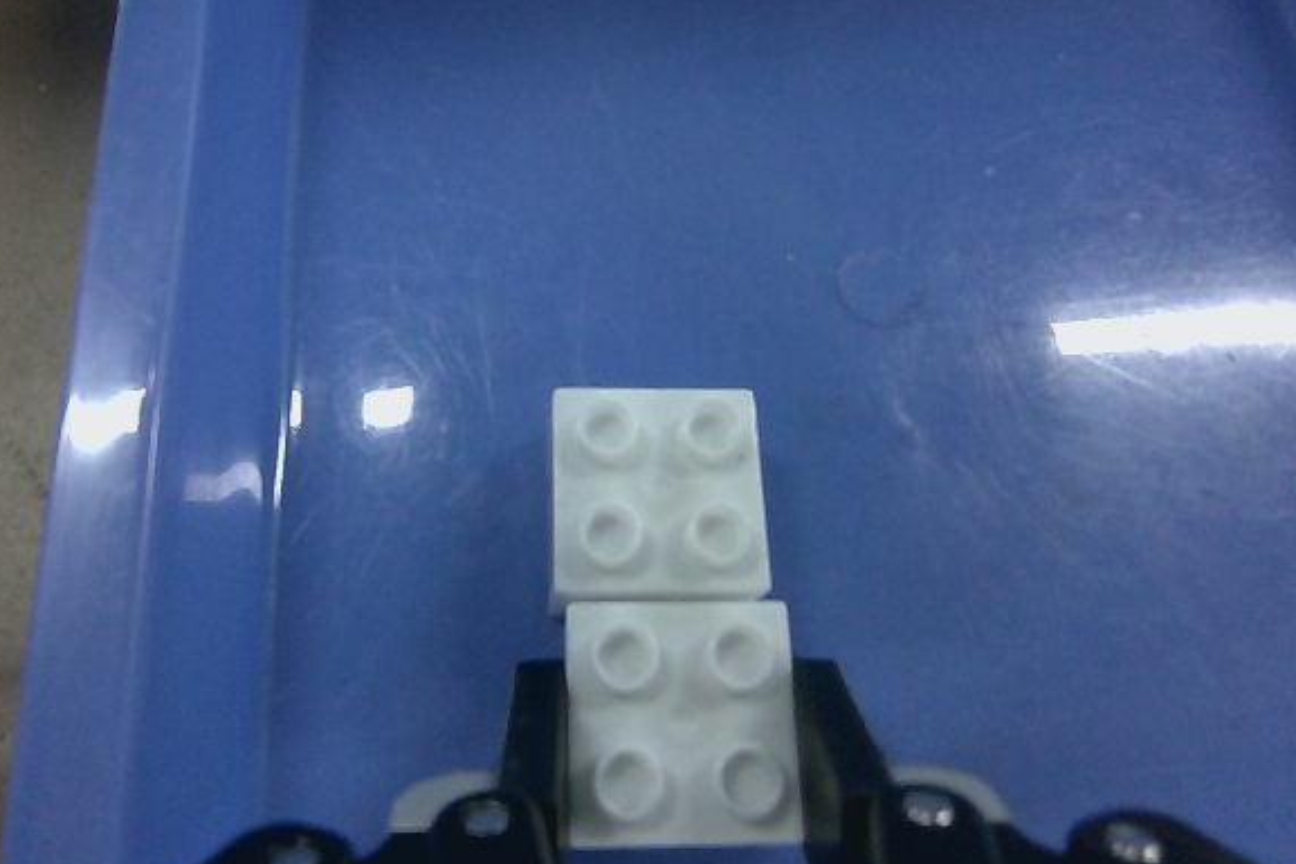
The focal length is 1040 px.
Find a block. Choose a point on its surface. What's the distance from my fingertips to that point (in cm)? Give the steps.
Where the fingertips would meet: at (678, 733), depth ≈ 16.0 cm
Block: at (681, 703), depth ≈ 13.9 cm
Ahead = object depth - fingertip depth = 13.9 - 16.0 = -2.1 cm
Right of the fingertips ≈ -0.1 cm
Down from the fingertips ≈ -1.2 cm
Distance = sqrt(ahead^2 + right^2 + down^2) = sqrt((-2.1)^2 + (-0.1)^2 + (-1.2)^2) = 2.4 cm
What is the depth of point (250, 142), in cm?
18.6
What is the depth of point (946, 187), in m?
0.207
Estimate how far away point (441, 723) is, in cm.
15.8
